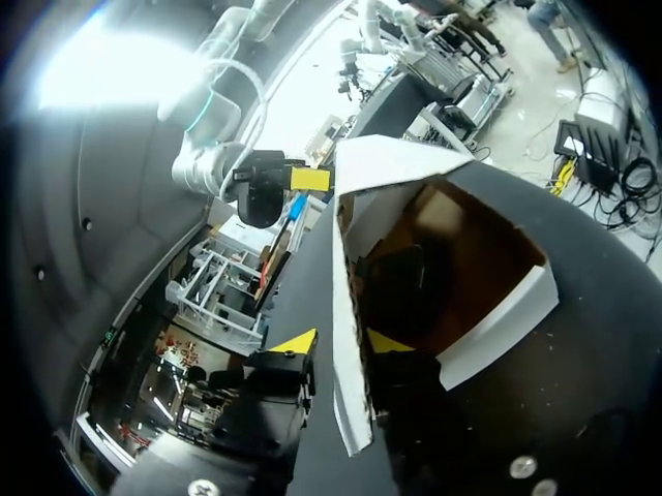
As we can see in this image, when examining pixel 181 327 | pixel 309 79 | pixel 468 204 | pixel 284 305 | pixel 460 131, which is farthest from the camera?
pixel 309 79

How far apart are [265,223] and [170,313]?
3380 millimetres

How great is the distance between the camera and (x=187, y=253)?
3528 millimetres

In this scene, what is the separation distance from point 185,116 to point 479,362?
0.489 metres

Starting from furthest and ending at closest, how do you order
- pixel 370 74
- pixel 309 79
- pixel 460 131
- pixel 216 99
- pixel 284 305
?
pixel 309 79 → pixel 370 74 → pixel 460 131 → pixel 284 305 → pixel 216 99

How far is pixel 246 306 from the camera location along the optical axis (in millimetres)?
3027

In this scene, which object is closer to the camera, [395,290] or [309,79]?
[395,290]

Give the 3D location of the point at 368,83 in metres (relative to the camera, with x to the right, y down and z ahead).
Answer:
(0.492, -2.989, 2.887)

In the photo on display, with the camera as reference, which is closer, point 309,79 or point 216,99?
point 216,99

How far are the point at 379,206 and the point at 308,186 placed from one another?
0.085 m

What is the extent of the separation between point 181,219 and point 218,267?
4.611ft

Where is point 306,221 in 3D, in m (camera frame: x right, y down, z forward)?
(-0.310, -0.312, 1.985)

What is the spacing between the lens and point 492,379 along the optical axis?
0.083 m

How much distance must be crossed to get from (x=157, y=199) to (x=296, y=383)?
13.432 ft

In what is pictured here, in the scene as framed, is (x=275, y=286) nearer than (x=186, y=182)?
No

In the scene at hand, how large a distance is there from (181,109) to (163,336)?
3.302 m

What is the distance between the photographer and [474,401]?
84 millimetres

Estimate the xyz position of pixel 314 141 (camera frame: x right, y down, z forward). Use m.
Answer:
(-0.514, -2.323, 3.977)

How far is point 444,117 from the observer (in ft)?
4.347

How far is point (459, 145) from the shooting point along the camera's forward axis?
3.611 feet

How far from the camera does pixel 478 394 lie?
0.085 meters

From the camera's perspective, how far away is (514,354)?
79 mm

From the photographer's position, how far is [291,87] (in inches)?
129.96
